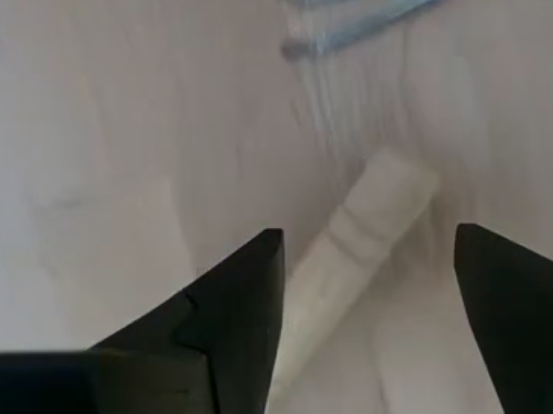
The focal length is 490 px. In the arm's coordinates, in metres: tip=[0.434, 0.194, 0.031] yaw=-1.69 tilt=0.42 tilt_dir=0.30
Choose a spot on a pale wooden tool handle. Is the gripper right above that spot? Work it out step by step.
Pale wooden tool handle: at (348, 257)
Spot straight below the gripper: (376, 229)
Gap right in the picture ≈ -0.008 m
Gap up in the picture ≈ -0.008 m
Picture right, in the arm's axes = (cos(yaw), sin(yaw)) = (cos(-1.69), sin(-1.69)) = (-0.119, -0.993)
Picture up, in the arm's axes = (-sin(yaw), cos(yaw)) = (0.993, -0.119)
Move = gap right · picture right + gap up · picture up = -0.008 · (-0.119, -0.993) + (-0.008) · (0.993, -0.119) = (-0.007, 0.009) m
New position = tip + move = (0.434, 0.194) + (-0.007, 0.009) = (0.427, 0.203) m
Length of the move = √((-0.007)² + 0.009²) = 0.011 m
Lined up (within 0.02 m)? 0.011 < 0.02, so yes
